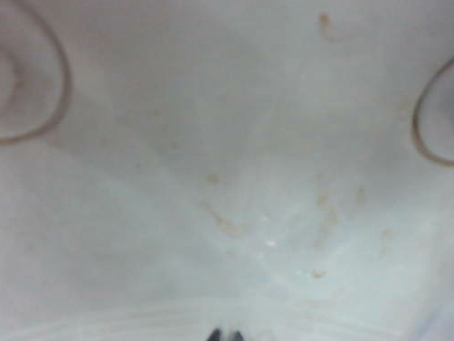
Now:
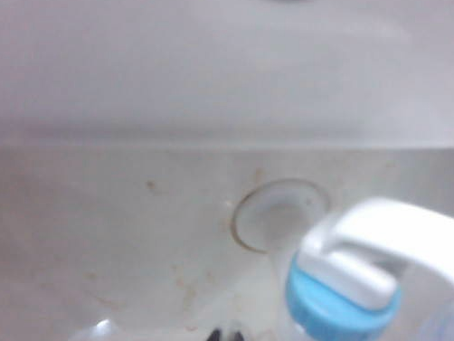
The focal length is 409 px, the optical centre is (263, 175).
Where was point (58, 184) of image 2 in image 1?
[192, 4]
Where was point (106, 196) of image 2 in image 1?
[256, 36]
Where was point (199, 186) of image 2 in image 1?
[392, 31]
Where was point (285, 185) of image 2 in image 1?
out of view
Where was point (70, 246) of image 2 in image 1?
[192, 124]
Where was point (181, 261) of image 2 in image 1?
[332, 167]
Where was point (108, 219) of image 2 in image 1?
[252, 80]
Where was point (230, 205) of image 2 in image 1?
[425, 72]
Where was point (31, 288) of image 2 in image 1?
[131, 190]
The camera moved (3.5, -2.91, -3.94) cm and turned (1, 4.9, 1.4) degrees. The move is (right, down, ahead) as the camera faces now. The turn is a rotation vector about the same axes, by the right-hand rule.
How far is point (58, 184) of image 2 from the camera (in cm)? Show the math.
Match in image 1: (192, 4)
Lens distortion: small
Corrected for the turn = (192, 4) rotated by (-1, -4.9, -1.4) degrees = (152, 11)
Parallax in y = 11 - 184 = -173 px
Pixels from centre = 11 - 175 = -164 px
Depth = (focal length × move down - pixels from centre × move ahead) / parallax = (409 × (-2.91) - (-164) × (-3.94)) / (-173) = (-1190.19 - 646.16) / (-173) = -1836.35 / (-173) = 10.6 cm
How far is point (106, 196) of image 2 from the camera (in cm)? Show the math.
Match in image 1: (256, 36)
Lens distortion: small
Corrected for the turn = (256, 36) rotated by (-1, -4.9, -1.4) degrees = (218, 44)
Parallax in y = 44 - 196 = -152 px
Pixels from centre = 44 - 175 = -131 px
Depth = (focal length × move down - pixels from centre × move ahead) / parallax = (409 × (-2.91) - (-131) × (-3.94)) / (-152) = (-1190.19 - 516.14) / (-152) = -1706.33 / (-152) = 11.2 cm
